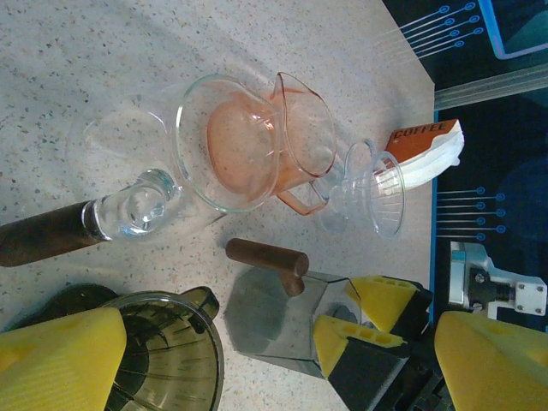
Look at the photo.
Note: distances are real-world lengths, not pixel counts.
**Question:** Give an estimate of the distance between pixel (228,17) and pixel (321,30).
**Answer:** roughly 17.8 centimeters

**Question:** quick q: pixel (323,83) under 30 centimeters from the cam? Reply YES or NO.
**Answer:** NO

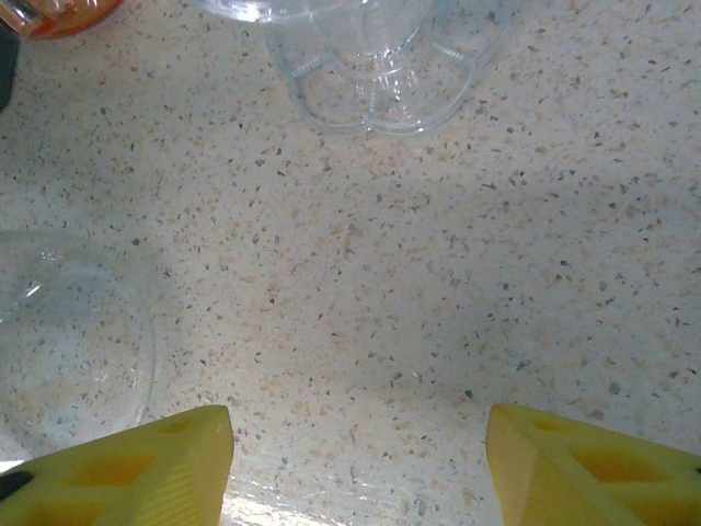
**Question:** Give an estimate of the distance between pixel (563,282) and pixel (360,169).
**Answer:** roughly 8.7 centimeters

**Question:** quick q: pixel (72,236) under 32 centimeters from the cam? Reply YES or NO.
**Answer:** YES

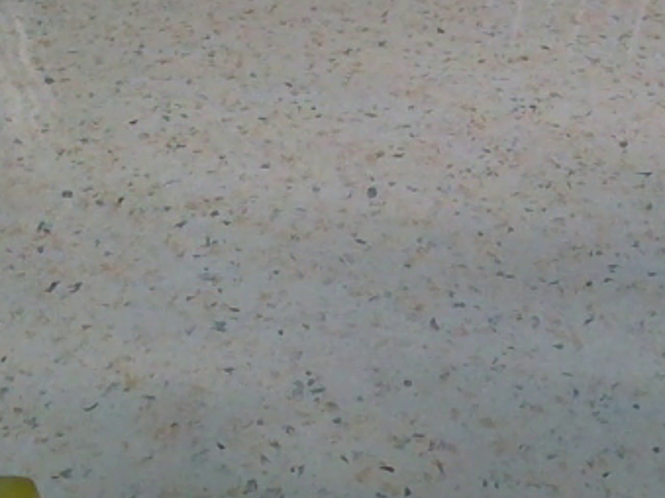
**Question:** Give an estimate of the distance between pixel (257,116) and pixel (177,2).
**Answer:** roughly 9.0 centimeters

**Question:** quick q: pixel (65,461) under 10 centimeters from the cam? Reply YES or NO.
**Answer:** NO

